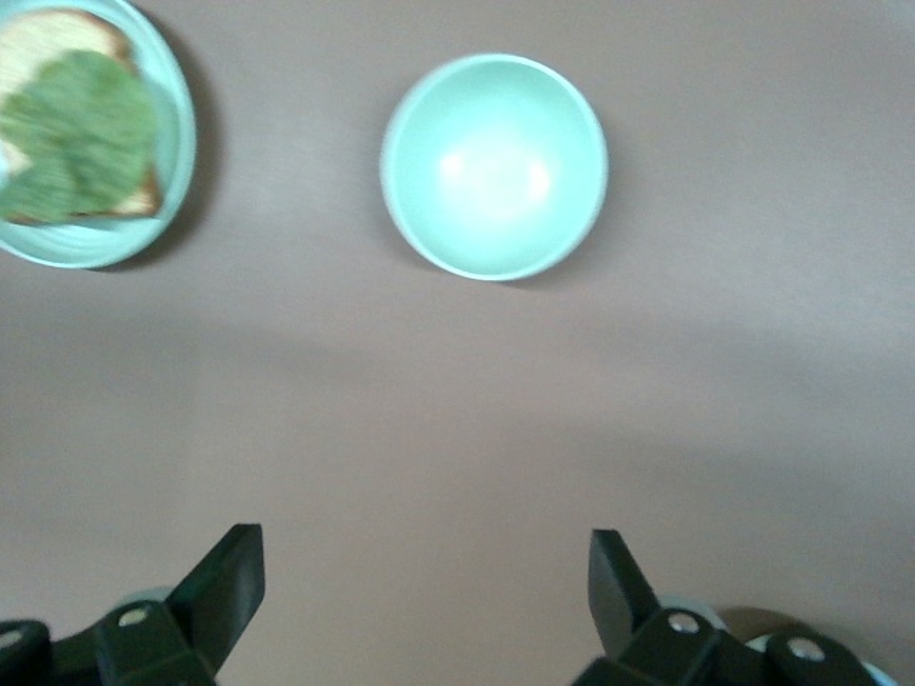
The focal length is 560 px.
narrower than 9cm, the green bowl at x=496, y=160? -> Nope.
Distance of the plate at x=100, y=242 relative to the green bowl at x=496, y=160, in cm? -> Approx. 30.7cm.
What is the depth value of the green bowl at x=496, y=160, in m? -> Approx. 0.385m.
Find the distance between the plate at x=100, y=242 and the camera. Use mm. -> Approx. 421mm.
